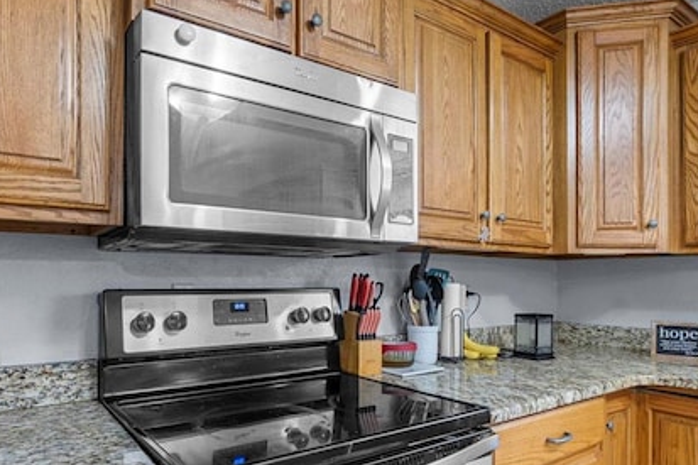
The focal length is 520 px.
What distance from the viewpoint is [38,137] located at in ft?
3.29

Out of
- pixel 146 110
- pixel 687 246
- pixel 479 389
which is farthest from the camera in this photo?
pixel 687 246

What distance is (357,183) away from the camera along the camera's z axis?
1405mm

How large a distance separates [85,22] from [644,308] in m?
2.44

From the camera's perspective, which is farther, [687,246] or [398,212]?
[687,246]

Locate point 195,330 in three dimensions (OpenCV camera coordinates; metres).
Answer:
(-0.43, 0.28, 1.41)

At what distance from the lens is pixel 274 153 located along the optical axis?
49.6 inches

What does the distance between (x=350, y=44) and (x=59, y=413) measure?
1197 millimetres

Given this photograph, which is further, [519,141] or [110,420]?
[519,141]

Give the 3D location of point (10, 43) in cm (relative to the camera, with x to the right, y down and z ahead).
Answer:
(-66, -37, 99)

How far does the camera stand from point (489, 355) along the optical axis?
2.05 meters

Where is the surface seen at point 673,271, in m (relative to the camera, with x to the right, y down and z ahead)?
(1.40, 0.18, 2.38)

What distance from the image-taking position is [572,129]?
7.08 feet

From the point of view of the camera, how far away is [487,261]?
2.42 metres

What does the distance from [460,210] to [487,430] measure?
31.2 inches

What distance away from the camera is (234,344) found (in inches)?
57.7

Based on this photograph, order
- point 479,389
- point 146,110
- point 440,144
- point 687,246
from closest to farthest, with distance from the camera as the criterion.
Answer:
1. point 146,110
2. point 479,389
3. point 440,144
4. point 687,246

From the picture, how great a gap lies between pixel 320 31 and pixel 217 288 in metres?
0.77

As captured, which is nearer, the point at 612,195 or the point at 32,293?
the point at 32,293

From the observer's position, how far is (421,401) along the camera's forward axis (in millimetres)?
1312

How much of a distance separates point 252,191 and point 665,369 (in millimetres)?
1618

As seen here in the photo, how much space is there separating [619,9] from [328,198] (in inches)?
61.4

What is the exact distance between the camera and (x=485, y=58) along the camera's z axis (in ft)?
6.40
